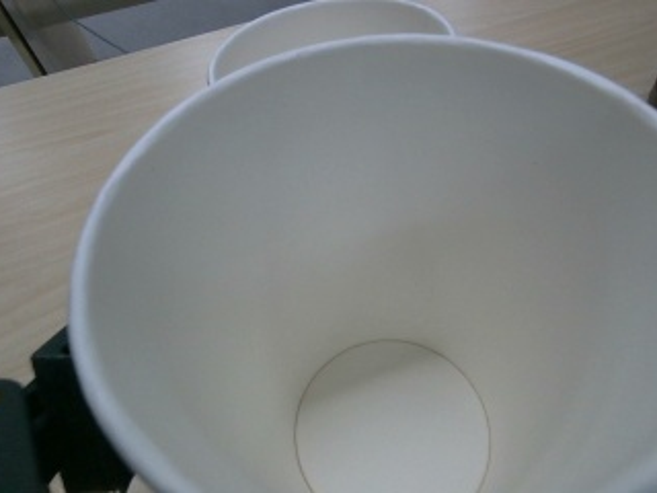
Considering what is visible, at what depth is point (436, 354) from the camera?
152mm

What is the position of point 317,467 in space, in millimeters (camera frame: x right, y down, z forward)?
(-3, 67, 136)

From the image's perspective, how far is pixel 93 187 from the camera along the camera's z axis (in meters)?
0.252

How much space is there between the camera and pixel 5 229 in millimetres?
238

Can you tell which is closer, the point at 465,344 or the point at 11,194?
the point at 465,344

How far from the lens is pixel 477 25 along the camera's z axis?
32.7 cm

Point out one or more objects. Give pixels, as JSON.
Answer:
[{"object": "paper cup", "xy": [419, 268]}]

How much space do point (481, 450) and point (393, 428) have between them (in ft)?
0.091

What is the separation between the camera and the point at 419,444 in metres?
0.138

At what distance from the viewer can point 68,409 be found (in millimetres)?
67

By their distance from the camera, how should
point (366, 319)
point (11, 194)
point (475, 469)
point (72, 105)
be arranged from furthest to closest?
1. point (72, 105)
2. point (11, 194)
3. point (366, 319)
4. point (475, 469)

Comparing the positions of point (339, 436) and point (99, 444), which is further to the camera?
point (339, 436)

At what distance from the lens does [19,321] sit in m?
0.196

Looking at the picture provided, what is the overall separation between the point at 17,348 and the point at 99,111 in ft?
0.596

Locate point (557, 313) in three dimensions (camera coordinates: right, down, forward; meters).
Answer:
(0.050, 0.015, 0.095)

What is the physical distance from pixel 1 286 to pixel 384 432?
0.189m

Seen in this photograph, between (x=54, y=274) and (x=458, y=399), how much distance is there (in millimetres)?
188

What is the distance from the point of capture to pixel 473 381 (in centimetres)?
13.8
